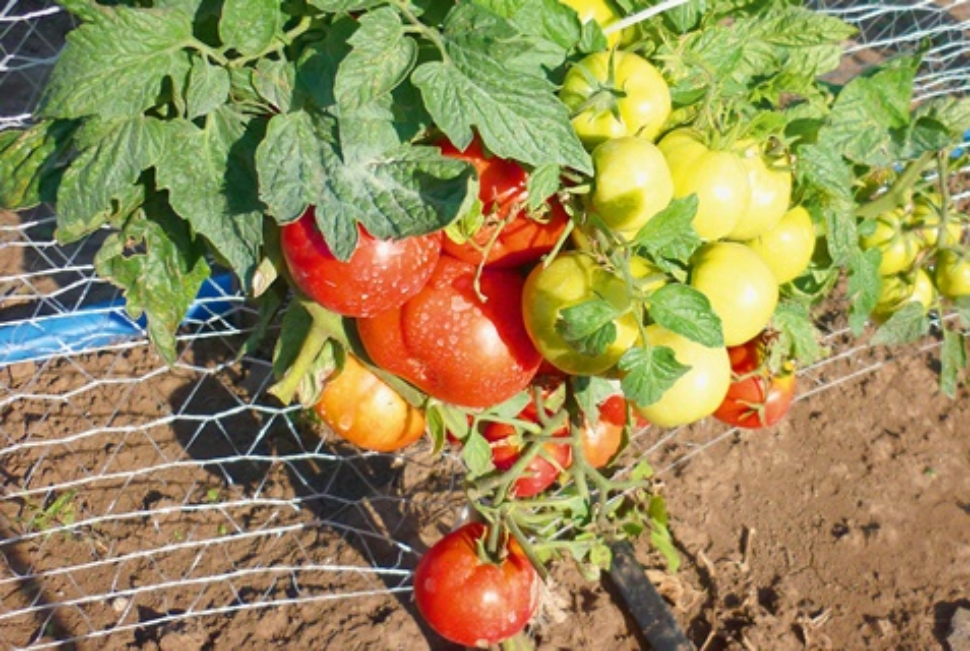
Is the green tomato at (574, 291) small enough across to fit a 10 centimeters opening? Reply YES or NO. YES
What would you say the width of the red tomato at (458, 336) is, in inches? 3.5 inches
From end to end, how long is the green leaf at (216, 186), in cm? 7.7 centimeters
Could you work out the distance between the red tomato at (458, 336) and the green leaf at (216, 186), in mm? 147 millimeters
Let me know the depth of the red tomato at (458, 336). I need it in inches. 30.8 inches
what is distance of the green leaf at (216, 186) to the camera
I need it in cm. 71.7 centimeters
